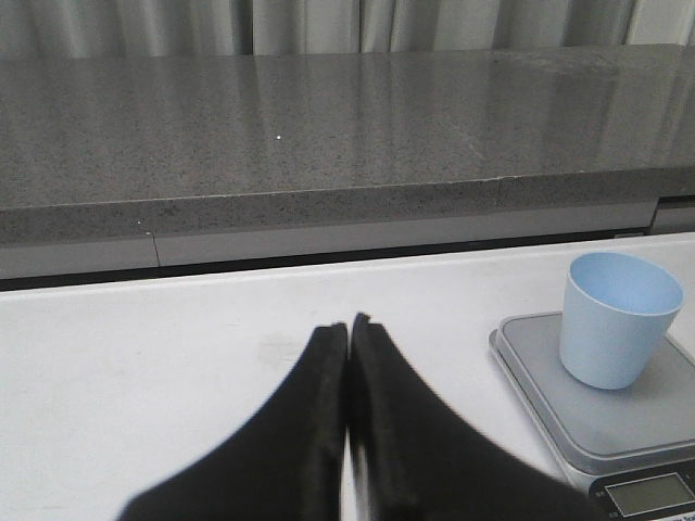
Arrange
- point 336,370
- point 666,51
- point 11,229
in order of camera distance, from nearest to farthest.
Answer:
point 336,370
point 11,229
point 666,51

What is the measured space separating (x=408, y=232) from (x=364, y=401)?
52.2 centimetres

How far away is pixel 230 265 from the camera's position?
591mm

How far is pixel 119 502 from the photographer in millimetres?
362

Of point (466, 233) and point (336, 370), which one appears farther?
point (466, 233)

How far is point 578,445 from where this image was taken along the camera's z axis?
364 millimetres

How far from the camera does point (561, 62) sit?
1033 mm

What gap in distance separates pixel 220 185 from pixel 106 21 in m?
0.670

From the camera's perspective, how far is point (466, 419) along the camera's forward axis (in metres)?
0.425

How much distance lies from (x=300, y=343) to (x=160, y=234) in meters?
0.190

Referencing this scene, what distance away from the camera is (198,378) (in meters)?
0.457

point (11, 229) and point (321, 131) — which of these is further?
point (321, 131)

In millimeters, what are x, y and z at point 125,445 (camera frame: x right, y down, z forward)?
(-166, 156, 400)

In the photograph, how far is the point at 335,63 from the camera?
1.015 m

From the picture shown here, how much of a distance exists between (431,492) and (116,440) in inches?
16.11

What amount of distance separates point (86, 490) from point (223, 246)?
0.267m

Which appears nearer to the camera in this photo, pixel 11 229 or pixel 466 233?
pixel 11 229

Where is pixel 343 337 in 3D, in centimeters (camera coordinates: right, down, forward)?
(-0.1, 2.3, 11.9)

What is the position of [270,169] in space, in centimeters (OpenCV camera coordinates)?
(-8.6, -7.4, 59.3)

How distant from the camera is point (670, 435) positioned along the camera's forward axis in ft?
1.215

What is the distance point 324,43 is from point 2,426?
2.904 feet

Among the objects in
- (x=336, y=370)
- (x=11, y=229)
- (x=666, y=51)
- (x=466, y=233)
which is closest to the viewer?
(x=336, y=370)

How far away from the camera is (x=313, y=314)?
0.529 meters
